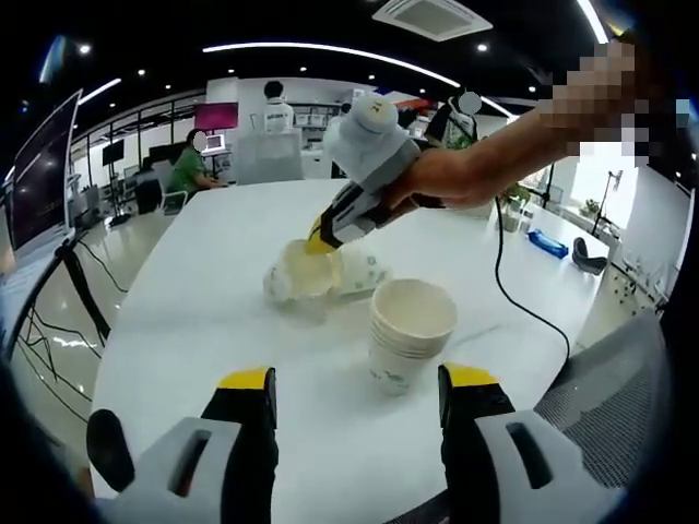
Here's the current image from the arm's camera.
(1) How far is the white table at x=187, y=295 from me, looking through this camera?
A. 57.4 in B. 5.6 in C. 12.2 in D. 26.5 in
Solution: C
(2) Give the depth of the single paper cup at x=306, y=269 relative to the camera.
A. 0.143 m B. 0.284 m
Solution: B
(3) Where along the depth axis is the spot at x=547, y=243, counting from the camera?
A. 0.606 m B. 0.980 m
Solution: A
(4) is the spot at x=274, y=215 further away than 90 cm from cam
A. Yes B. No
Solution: B
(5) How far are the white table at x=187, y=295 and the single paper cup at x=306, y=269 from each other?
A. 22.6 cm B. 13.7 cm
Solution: A
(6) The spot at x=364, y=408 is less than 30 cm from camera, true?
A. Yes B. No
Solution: A
